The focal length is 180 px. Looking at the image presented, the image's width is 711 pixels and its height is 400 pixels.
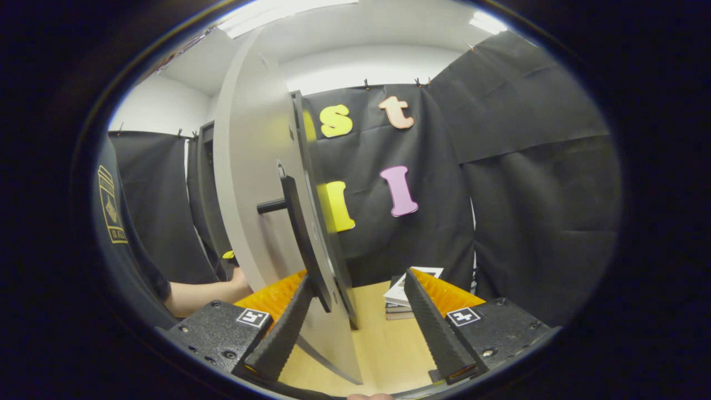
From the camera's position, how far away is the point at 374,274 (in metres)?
0.94

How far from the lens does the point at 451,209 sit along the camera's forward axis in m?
0.97

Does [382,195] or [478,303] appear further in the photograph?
[382,195]

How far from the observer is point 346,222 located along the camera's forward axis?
0.93 meters

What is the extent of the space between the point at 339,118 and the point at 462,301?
119.5 centimetres

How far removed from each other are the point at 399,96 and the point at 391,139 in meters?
0.41

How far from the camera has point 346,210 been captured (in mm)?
958

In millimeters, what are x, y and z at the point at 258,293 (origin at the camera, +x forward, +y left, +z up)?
(93, 67, -69)

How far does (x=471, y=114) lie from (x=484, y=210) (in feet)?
2.10

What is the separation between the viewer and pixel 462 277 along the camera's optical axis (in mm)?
969

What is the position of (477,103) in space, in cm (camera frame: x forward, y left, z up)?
(65.1, -66.1, 62.7)

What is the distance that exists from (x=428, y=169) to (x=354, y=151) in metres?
0.46

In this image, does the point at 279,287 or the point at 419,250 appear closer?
the point at 279,287

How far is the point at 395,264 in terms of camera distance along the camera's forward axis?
0.96m

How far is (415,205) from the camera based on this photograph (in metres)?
0.98

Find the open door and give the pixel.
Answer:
(253,183)

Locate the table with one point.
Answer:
(388, 345)

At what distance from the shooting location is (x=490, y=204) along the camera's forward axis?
792 millimetres

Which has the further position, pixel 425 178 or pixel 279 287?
pixel 425 178
